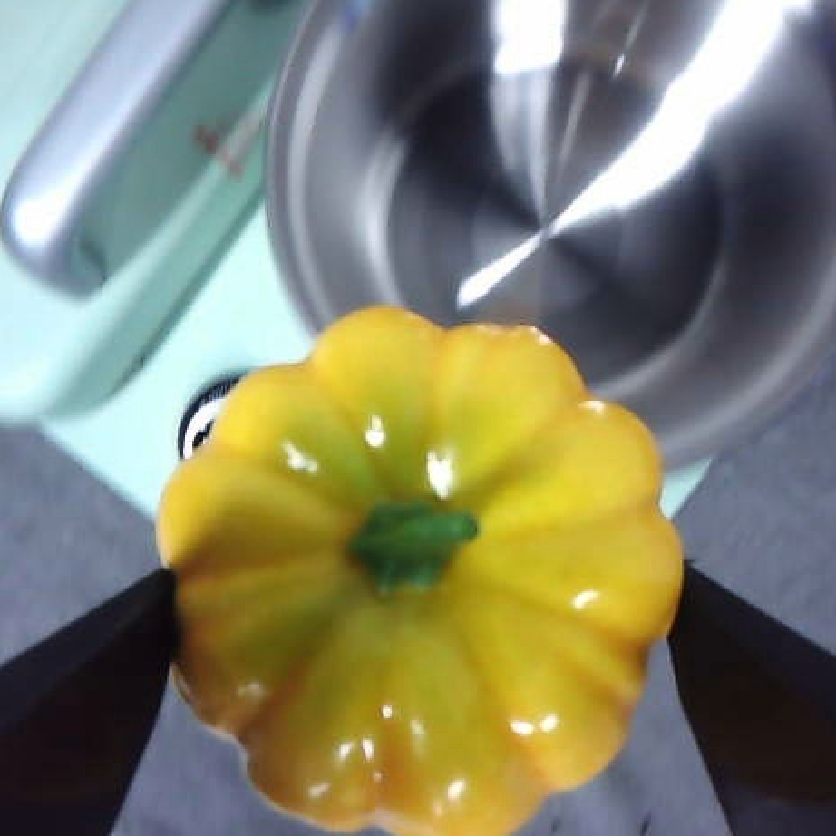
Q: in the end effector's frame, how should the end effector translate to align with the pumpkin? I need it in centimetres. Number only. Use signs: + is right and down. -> (-0.1, -1.6)
